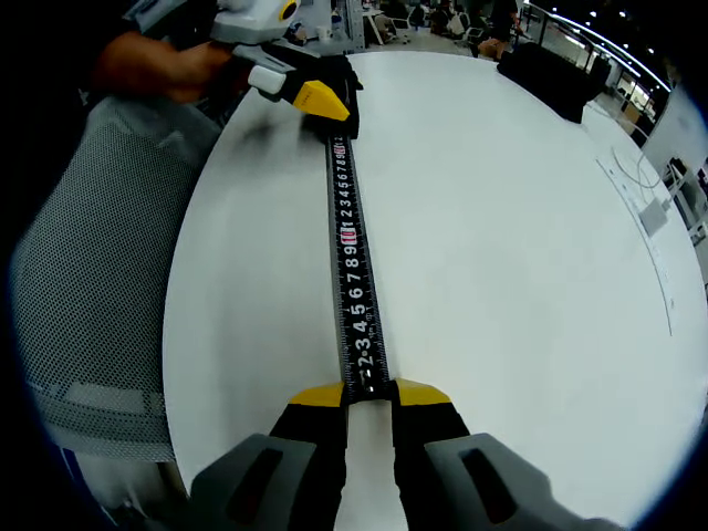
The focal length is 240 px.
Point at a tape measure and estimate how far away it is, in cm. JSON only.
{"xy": [362, 351], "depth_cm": 11.9}
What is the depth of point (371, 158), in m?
0.20
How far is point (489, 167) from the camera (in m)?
0.19
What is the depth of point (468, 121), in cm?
22.2
